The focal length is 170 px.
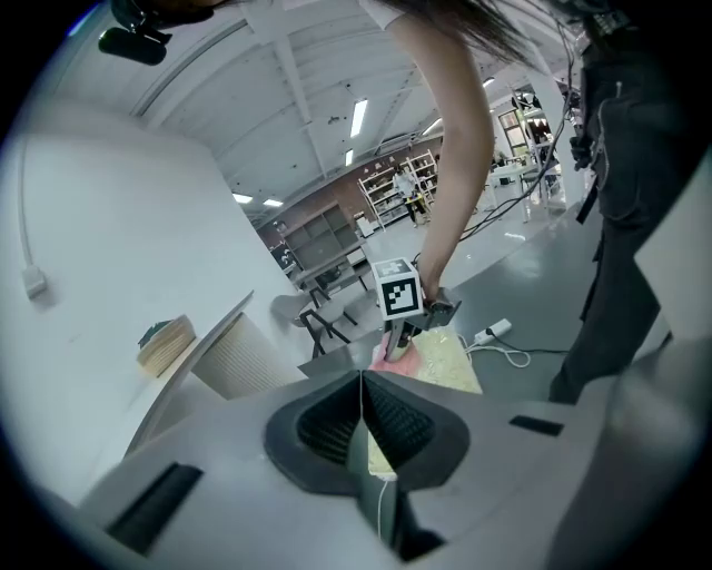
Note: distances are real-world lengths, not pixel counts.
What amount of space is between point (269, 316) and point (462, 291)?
5.147 feet

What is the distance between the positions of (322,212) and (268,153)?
6.329ft

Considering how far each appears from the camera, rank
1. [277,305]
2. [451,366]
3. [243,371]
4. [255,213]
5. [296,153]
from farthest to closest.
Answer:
[255,213] → [296,153] → [277,305] → [243,371] → [451,366]

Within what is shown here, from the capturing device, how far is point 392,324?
30.7 centimetres

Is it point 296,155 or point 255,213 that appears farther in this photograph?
point 255,213

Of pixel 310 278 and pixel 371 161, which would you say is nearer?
pixel 310 278

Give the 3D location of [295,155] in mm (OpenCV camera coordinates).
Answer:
(-1337, -2839, 2960)

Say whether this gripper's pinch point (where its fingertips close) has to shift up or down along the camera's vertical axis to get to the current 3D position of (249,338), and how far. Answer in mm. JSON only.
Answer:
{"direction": "down", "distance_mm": 127}

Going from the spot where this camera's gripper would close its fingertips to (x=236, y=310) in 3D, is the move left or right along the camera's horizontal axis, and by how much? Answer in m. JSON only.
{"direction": "left", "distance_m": 0.365}

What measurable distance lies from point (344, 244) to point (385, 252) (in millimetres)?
1478

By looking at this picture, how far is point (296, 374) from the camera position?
64.8 centimetres

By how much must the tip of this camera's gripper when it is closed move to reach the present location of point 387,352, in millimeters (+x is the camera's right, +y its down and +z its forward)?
(53, 78, 208)

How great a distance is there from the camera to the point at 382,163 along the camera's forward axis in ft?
14.296

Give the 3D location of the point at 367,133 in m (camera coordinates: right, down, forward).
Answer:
(0.261, -3.843, 3.325)

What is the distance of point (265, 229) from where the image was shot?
4.597m

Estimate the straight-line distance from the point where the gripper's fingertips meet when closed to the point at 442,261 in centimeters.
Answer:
21.5

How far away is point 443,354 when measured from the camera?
379 mm

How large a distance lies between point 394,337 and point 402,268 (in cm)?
12.8

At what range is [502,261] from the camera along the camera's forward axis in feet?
3.646

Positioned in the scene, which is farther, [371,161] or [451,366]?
[371,161]

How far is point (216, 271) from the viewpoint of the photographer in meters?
0.998

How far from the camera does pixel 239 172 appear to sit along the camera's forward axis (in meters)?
2.314

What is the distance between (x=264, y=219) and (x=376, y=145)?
13.356 feet

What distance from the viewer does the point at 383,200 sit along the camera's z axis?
4.638 meters

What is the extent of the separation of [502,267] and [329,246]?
6.462 feet

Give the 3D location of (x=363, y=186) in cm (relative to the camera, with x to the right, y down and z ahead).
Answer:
(17.2, -288.7, 441.5)

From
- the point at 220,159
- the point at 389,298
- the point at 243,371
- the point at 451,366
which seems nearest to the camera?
the point at 389,298
